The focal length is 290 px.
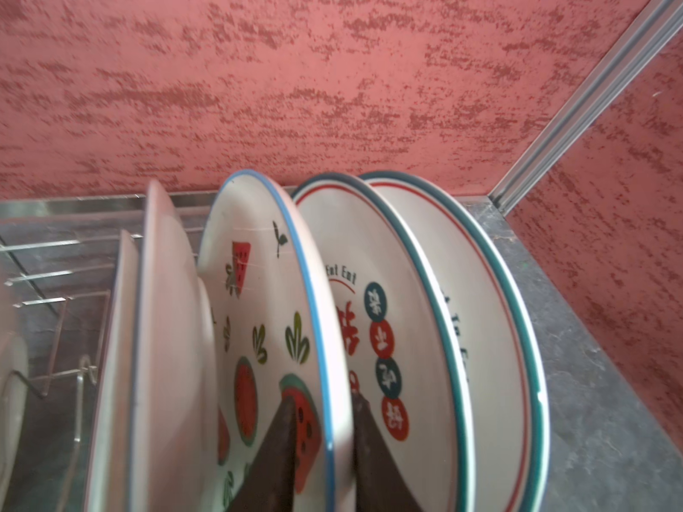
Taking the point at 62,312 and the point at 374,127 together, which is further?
the point at 374,127

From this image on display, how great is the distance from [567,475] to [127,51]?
0.522m

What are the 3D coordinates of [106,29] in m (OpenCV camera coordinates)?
(-0.182, -0.164, 0.204)

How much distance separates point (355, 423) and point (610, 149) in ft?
1.748

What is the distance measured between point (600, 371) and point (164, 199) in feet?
1.569

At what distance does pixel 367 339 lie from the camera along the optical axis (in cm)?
15.1

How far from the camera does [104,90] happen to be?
23.4 cm

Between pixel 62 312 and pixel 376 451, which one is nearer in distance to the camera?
pixel 376 451

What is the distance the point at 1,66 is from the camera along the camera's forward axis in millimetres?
200

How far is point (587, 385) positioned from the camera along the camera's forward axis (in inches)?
13.91

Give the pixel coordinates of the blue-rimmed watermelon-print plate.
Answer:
[259, 319]

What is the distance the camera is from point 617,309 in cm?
43.6

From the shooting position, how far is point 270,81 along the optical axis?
273 millimetres

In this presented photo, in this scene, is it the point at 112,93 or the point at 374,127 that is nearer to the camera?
the point at 112,93

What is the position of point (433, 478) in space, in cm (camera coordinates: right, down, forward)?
(3.1, 7.1, 10.3)

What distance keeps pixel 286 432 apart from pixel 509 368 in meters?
0.078

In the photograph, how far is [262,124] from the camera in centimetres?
30.7

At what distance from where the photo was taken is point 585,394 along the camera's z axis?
0.345m
